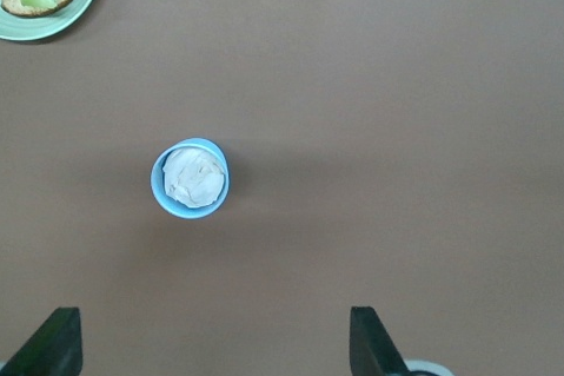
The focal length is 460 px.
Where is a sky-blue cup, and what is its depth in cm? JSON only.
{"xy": [170, 204], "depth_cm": 48.3}
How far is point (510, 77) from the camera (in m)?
0.55
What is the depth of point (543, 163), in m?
0.57
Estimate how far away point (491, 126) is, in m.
0.56
